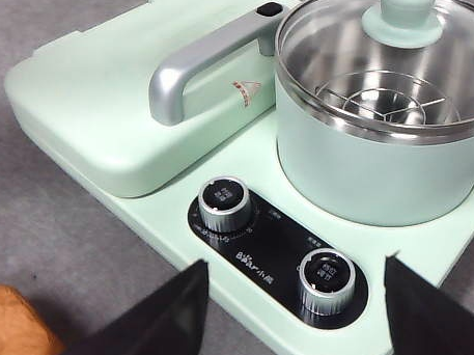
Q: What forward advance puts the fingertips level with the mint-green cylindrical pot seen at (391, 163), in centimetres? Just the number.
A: 14.5
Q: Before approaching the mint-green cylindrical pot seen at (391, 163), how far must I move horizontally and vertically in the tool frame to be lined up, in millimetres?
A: right: 54 / down: 26
